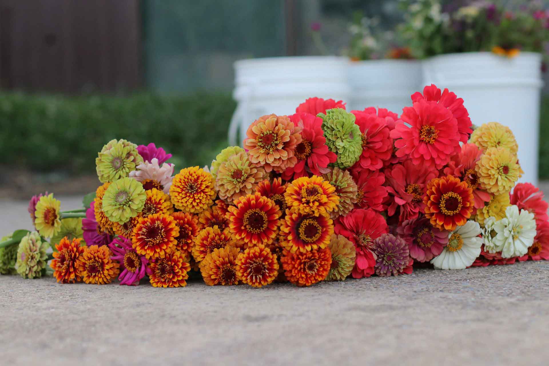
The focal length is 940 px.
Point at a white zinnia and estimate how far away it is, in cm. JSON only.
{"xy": [514, 233], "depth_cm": 133.0}
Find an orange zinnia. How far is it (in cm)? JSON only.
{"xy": [254, 219], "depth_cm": 119.5}
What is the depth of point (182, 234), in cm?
124.5
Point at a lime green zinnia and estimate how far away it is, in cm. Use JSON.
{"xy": [342, 136], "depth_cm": 123.7}
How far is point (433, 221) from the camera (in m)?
1.26
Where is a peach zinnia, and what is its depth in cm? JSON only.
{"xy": [273, 142], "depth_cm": 120.8}
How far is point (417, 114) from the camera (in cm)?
122.8
